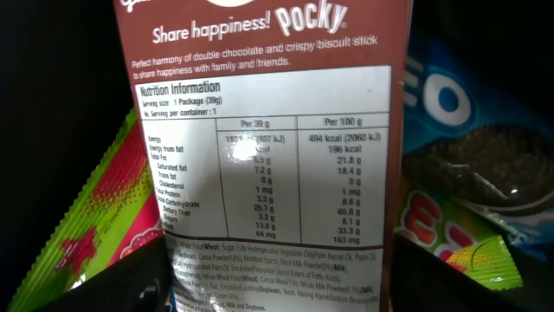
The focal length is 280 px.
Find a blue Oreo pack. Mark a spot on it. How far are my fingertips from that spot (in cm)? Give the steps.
Where the fingertips would meet: at (273, 258), depth ~ 9.5 cm
Blue Oreo pack: at (479, 141), depth ~ 9.0 cm
Forward = object depth - fingertip depth = 9.0 - 9.5 = -0.5 cm
Right of the fingertips ~ 6.7 cm
Down from the fingertips ~ -3.9 cm
Total distance = sqrt(forward**2 + right**2 + down**2) = sqrt((-0.5)**2 + 6.7**2 + (-3.9)**2) = 7.8 cm
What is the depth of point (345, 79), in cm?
5.9
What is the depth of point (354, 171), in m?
0.063
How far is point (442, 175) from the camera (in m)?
0.096
